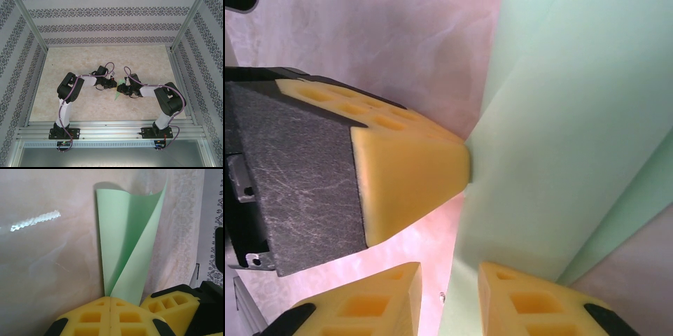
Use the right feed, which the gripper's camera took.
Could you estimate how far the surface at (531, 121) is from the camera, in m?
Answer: It's about 0.083 m away.
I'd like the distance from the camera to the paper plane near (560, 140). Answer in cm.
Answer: 7.8 cm, roughly.
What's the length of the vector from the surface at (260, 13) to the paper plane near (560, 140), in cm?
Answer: Around 31.0 cm, point to point.
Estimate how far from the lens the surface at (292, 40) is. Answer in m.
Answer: About 0.211 m from the camera.
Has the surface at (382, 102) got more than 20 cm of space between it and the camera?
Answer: no
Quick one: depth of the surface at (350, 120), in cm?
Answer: That's 6.8 cm.
